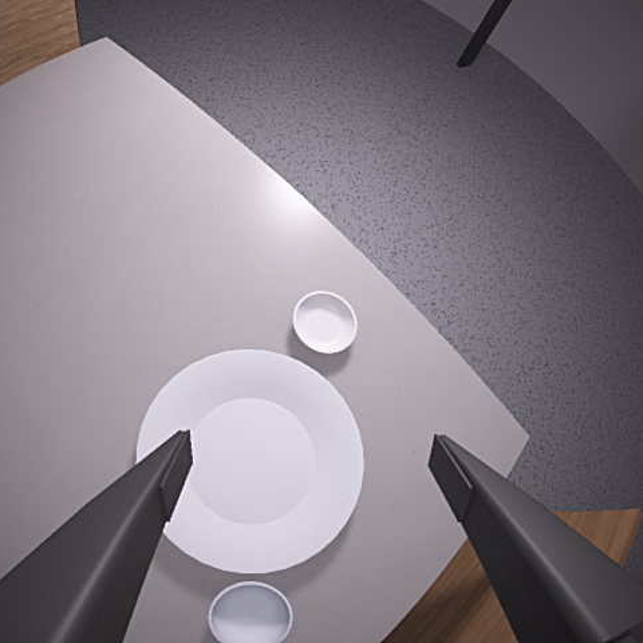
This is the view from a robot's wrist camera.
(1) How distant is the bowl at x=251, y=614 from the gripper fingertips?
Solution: 34.9 cm.
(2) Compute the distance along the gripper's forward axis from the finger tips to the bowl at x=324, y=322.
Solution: 35.7 cm.
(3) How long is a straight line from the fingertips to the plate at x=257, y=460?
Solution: 30.0 cm.
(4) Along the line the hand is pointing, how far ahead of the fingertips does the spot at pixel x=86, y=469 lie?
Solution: 20.0 cm.
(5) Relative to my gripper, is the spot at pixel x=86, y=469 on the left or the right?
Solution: Left.
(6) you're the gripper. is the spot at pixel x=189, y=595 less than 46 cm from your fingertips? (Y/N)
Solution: Y.
